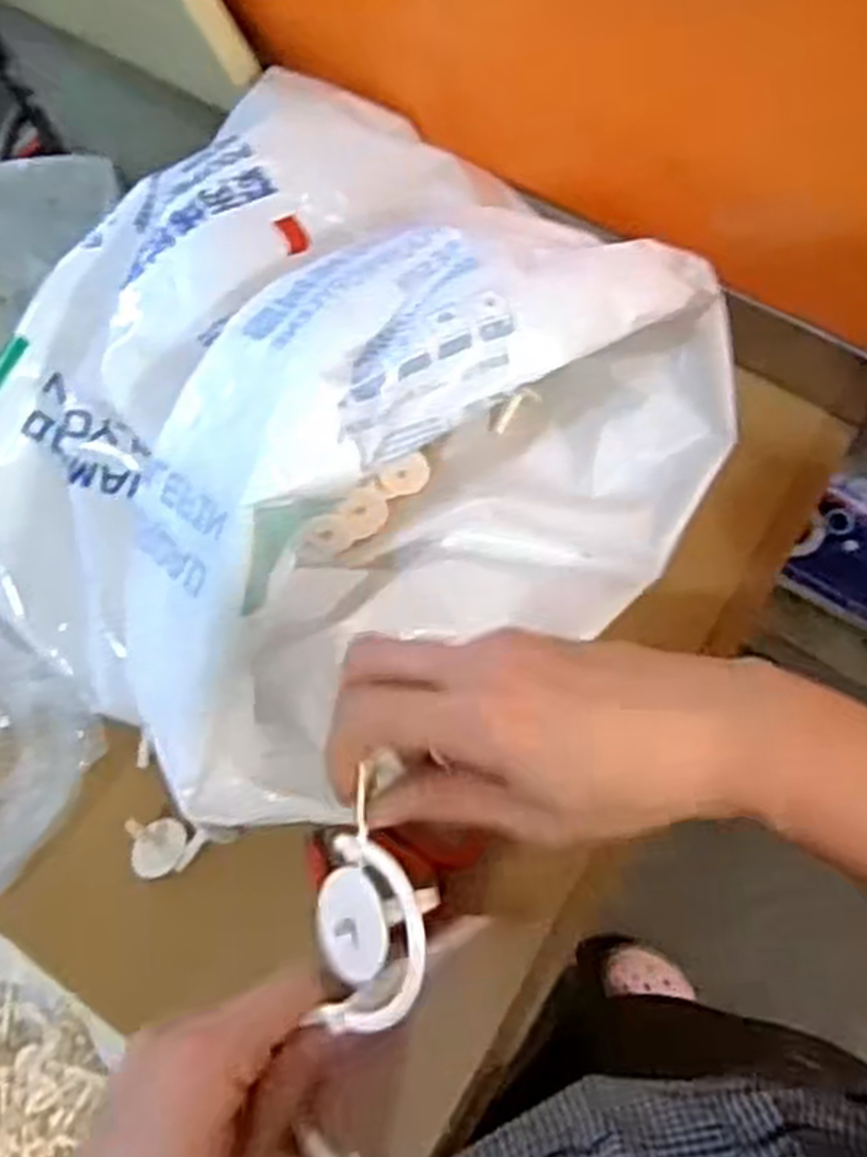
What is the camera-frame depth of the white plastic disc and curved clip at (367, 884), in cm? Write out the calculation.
Edges: (371, 769), (371, 1036)
Real size parallel to the image plane: about 8.9 cm
Size in pixels = 1036 - 769 = 267 px
Focal length: about 1030 px
Depth = focal length * real size / size in pixels = 1030 * 8.9 / 267 = 34.3 cm
